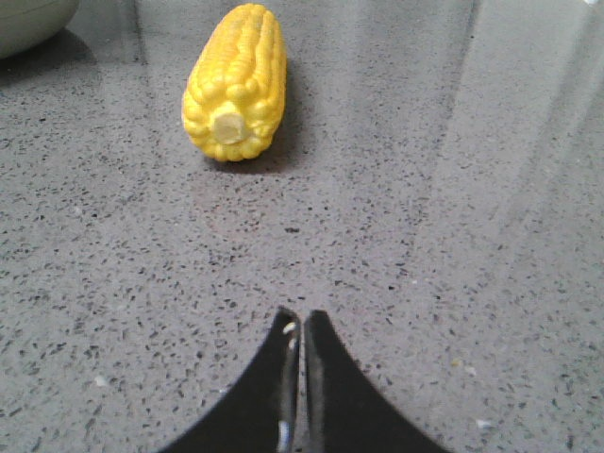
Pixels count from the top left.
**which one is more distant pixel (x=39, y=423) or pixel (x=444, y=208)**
Pixel (x=444, y=208).

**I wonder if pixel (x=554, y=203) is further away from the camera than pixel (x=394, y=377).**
Yes.

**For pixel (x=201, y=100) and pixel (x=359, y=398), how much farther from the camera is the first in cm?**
About 13.7 centimetres.

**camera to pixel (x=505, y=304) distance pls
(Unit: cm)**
About 17.7 centimetres.

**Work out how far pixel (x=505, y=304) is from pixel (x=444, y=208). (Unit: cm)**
About 5.9 centimetres.

